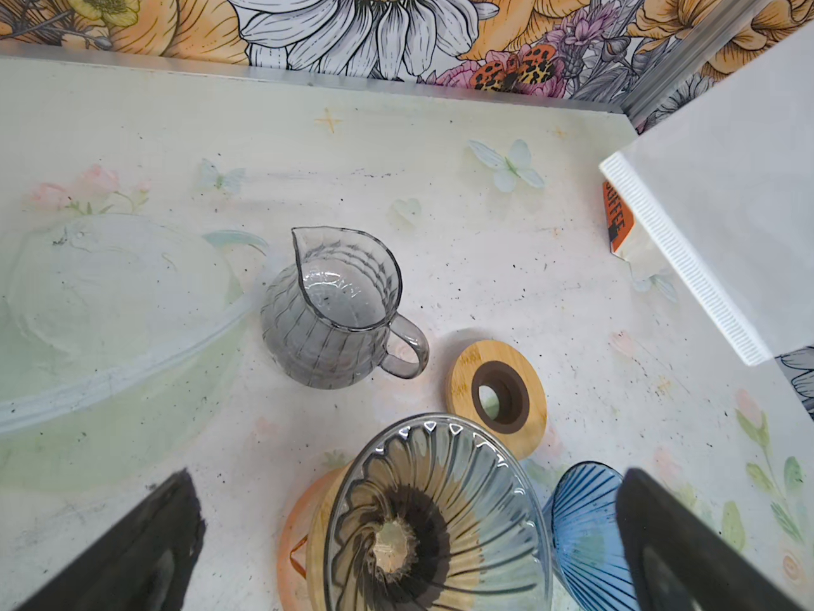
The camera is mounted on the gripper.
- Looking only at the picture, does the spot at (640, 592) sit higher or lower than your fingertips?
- The spot at (640, 592) is lower in the picture.
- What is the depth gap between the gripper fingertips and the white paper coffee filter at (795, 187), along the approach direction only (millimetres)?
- Roughly 98 mm ahead of the tips.
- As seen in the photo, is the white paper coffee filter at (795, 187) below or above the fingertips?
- The white paper coffee filter at (795, 187) appears above the fingertips in the photo.
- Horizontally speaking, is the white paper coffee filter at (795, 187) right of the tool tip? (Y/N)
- Y
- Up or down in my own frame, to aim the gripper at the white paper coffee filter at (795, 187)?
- Shift up.
